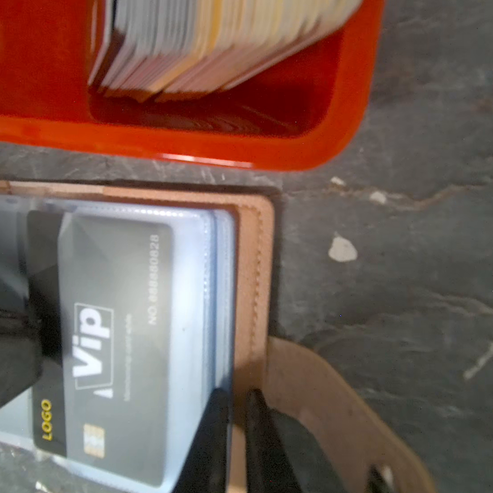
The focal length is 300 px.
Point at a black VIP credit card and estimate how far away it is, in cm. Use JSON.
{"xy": [115, 256], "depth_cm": 9.7}
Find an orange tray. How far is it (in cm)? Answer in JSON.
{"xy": [5, 14], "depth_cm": 7.5}
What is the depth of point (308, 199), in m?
0.09
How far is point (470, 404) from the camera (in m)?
0.08
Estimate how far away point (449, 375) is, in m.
0.08
